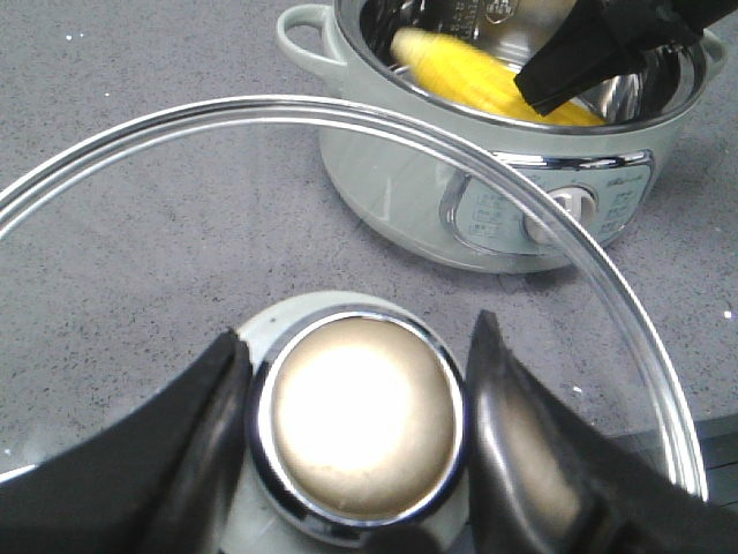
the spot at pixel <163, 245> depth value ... 38.9 centimeters
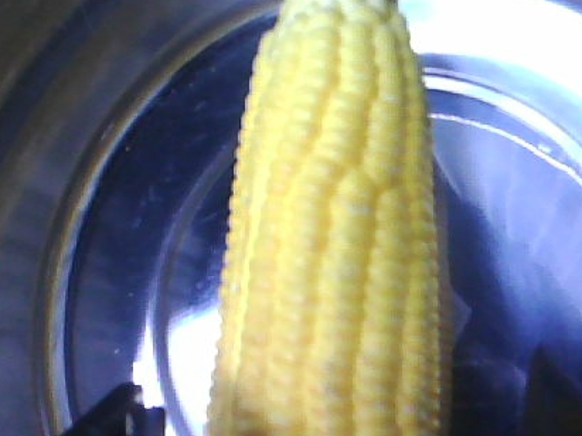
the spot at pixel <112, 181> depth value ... 18.5 centimeters
